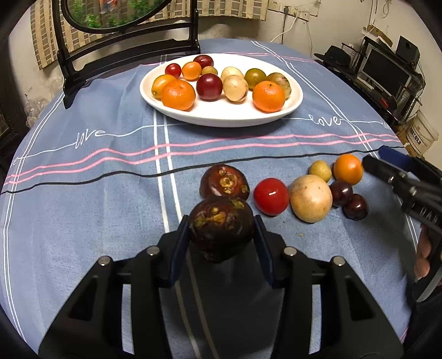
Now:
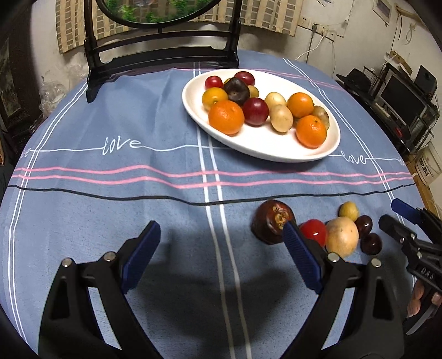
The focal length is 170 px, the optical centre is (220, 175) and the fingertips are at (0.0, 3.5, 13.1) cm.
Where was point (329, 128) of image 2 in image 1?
[291, 93]
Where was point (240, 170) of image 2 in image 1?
[192, 141]
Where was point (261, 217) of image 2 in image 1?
[206, 182]
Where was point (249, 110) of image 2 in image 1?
[202, 86]
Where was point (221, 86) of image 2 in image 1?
[180, 71]
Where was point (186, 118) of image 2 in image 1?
[145, 104]
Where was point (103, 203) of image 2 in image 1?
[74, 188]
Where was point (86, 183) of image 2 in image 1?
[61, 174]
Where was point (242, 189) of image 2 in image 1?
[192, 157]
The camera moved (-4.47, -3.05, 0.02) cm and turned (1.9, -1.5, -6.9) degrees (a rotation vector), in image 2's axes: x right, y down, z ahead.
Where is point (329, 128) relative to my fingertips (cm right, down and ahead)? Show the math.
Same point in image 1: (291, 93)
Lens distortion: too large to triangulate
Depth ~ 22.9 cm
Right of the camera ~ 17.7 cm
Down from the camera ~ -7.5 cm
Offset = (right, down, depth) - fingertips = (17.7, -7.5, 22.9) - (0.0, 3.5, 13.1) = (17.7, -11.0, 9.8) cm
Would the fingertips close on that exact spot? no
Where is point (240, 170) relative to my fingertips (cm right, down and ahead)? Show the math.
Same point in image 1: (192, 141)
Lens distortion: small
With the camera's turn undone = (192, 141) rotated by (-1.9, 1.5, 6.9) degrees = (201, 144)
Shift in x = 201 - 240 = -39 px
Pixels from centre = 201 - 220 = -19 px
Depth = (focal length * move right - pixels from centre * move ahead) / shift = (170 * (-4.47) - (-19) * 0.02) / (-39) = (-759.9 - (-0.38)) / (-39) = -759.52 / (-39) = 19.5 cm
Right of the camera = (x - centre x) * depth / focal length = (240 - 220) * 19.5 / 170 = 2.3 cm
Down from the camera = (y - centre y) * depth / focal length = (170 - 175) * 19.5 / 170 = -0.6 cm
Offset = (right, down, depth) - fingertips = (2.3, -0.6, 19.5) - (0.0, 3.5, 13.1) = (2.3, -4.1, 6.4) cm
Would the fingertips close on that exact spot? no
